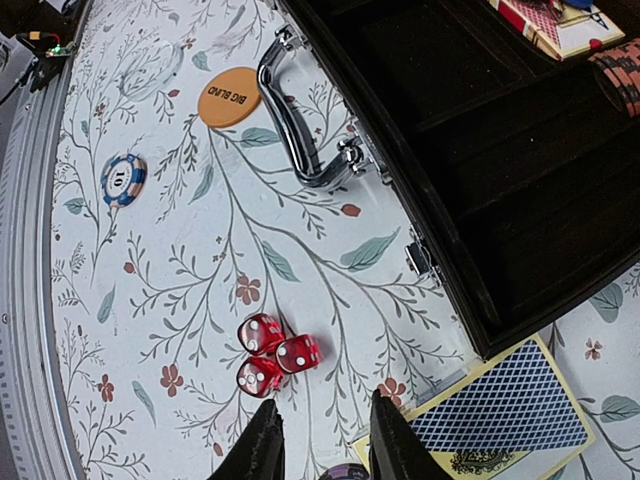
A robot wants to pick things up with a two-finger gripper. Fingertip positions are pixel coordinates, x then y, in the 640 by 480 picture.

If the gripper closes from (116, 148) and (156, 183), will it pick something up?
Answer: No

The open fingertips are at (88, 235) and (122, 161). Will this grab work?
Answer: No

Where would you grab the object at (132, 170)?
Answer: [[106, 219], [143, 143]]

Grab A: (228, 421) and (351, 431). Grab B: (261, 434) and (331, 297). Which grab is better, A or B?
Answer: B

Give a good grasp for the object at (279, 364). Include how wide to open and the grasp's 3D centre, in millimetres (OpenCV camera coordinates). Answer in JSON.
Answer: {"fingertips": [[261, 294], [286, 412]], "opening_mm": 60, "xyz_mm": [-23, 56, 158]}

